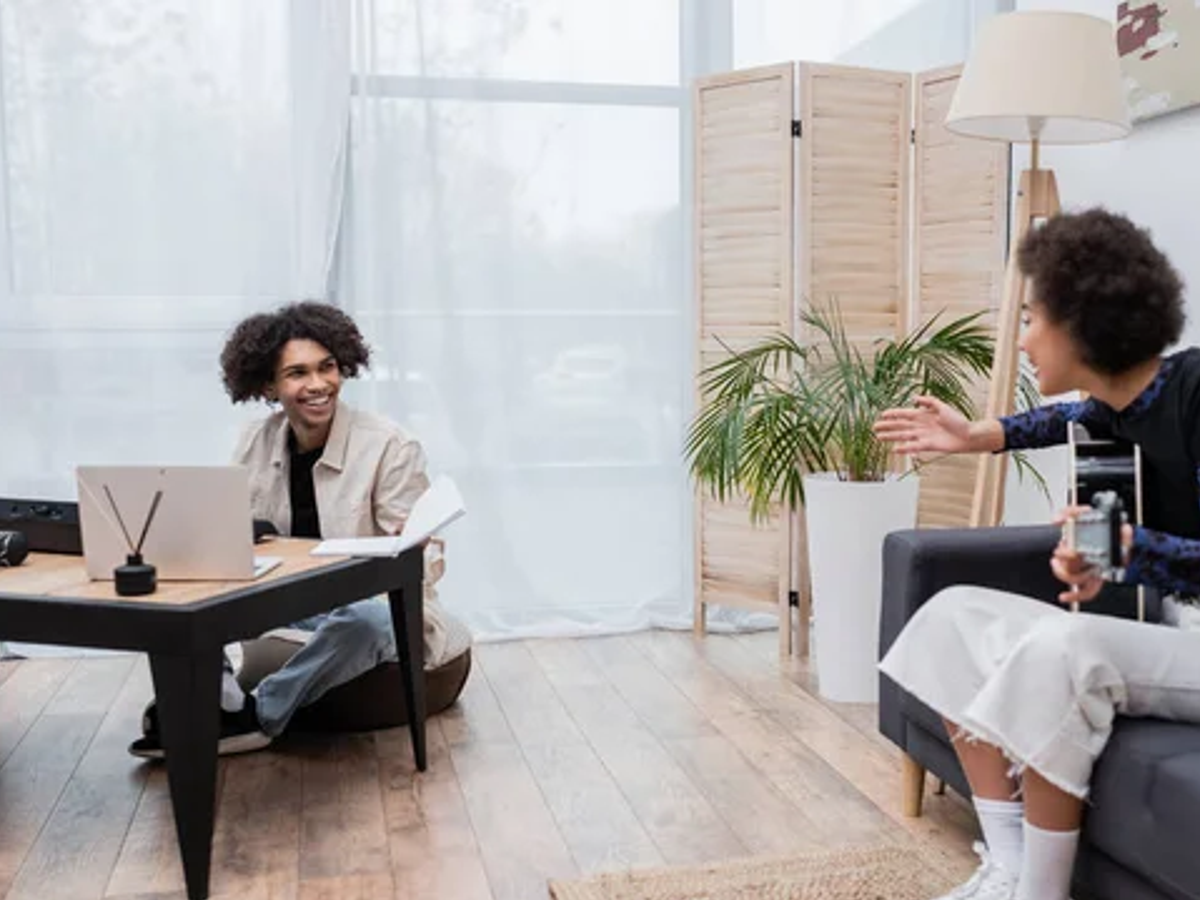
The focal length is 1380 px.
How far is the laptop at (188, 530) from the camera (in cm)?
245.3
